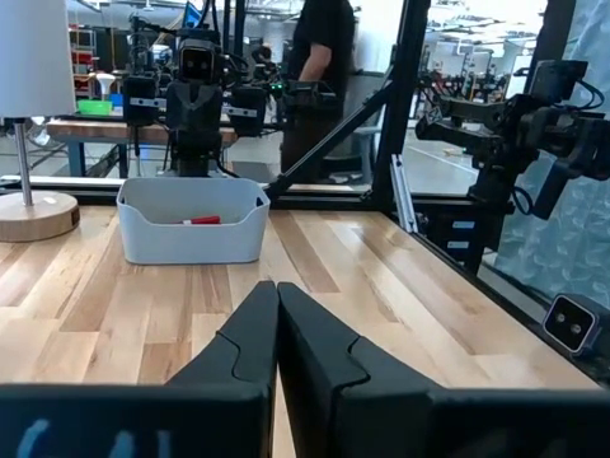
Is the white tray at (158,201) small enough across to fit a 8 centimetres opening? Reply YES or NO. NO
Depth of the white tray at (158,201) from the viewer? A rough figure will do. 0.64 metres
